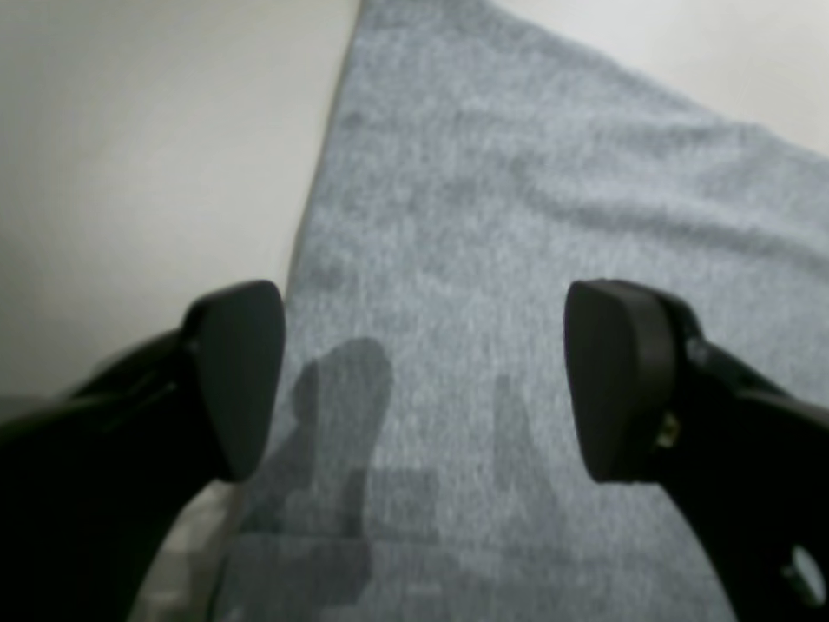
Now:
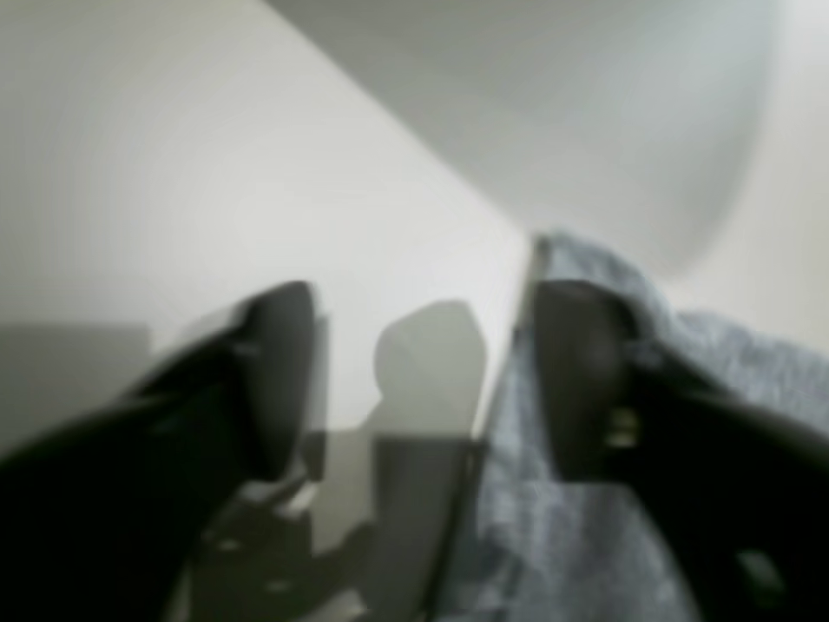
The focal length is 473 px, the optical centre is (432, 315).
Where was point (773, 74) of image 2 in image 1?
out of view
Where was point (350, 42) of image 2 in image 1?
out of view
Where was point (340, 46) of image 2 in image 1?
out of view
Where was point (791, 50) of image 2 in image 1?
out of view
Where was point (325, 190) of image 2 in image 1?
out of view
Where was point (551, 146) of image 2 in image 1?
out of view
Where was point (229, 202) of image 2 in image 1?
out of view
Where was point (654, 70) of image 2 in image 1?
out of view
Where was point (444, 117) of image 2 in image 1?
out of view
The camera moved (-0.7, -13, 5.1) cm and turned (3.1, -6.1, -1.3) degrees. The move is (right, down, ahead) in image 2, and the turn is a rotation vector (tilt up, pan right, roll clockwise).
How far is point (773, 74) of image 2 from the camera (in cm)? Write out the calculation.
Same point in image 1: out of view, so can't triangulate
Depth by eye ≈ 18.5 cm
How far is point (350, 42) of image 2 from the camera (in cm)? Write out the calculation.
Same point in image 1: out of view, so can't triangulate
Depth by eye ≈ 15.5 cm
